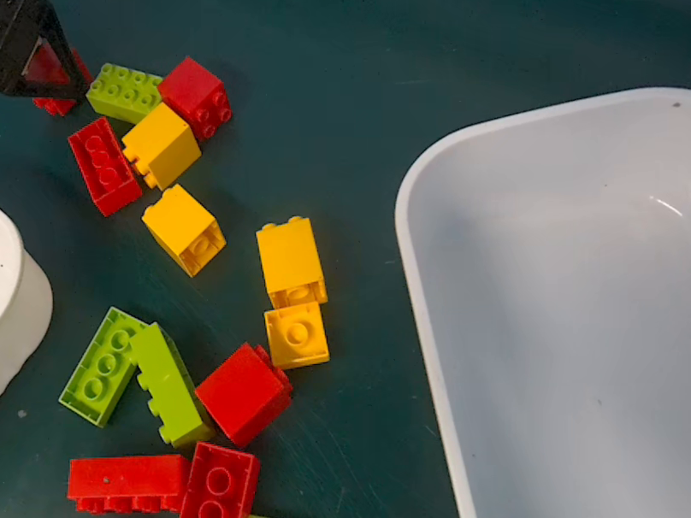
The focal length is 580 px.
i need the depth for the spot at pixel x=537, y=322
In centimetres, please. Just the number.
33.8
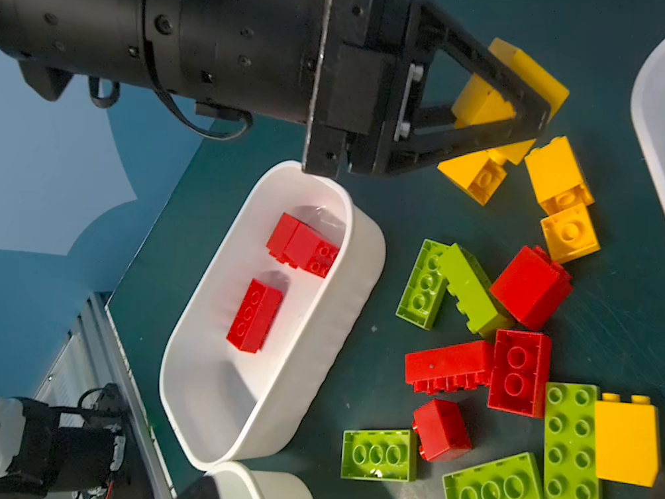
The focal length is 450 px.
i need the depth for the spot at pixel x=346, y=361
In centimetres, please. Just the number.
40.2
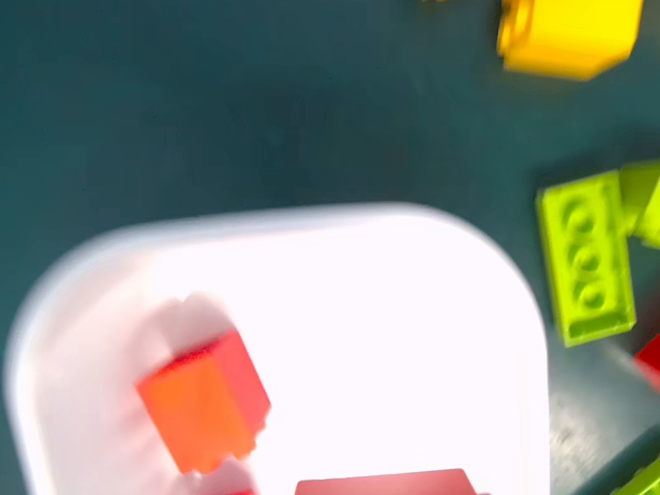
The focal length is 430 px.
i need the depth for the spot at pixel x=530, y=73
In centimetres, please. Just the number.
17.2
